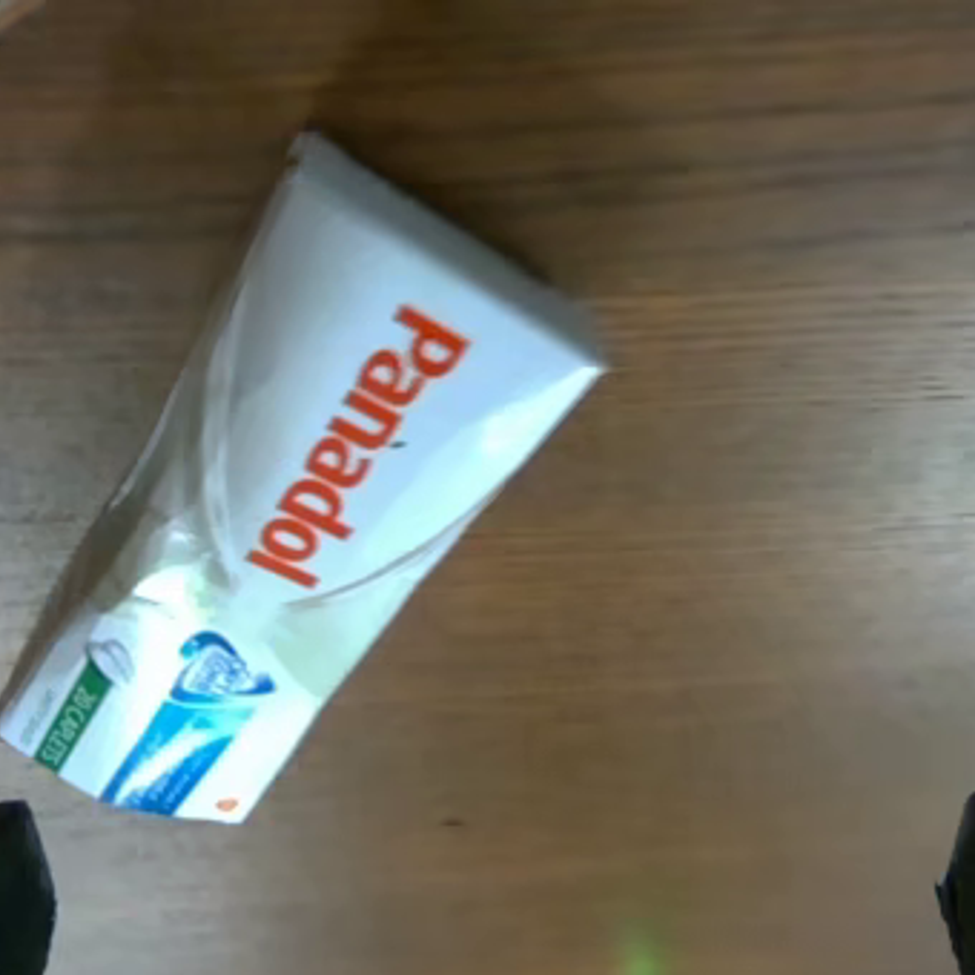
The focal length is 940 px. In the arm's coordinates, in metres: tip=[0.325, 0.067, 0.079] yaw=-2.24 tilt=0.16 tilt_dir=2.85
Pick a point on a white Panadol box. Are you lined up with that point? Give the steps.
White Panadol box: at (394, 368)
Spot straight below the gripper: (480, 516)
Error right in the image ~ -0.012 m
Error up in the image ~ 0.026 m
Image right, in the arm's axes = (cos(yaw), sin(yaw)) = (cos(-2.24), sin(-2.24)) = (-0.620, -0.784)
Image up, in the arm's axes = (-sin(yaw), cos(yaw)) = (0.784, -0.620)
Move = error right * image right + error up * image up = -0.012 * (-0.620, -0.784) + 0.026 * (0.784, -0.620) = (0.028, -0.007) m
Target = tip + move = (0.325, 0.067) + (0.028, -0.007) = (0.353, 0.060) m
Distance to move = sqrt(0.028**2 + (-0.007)**2) = 0.029 m
Lined up (within 0.02 m)? 0.029 >= 0.02, so no
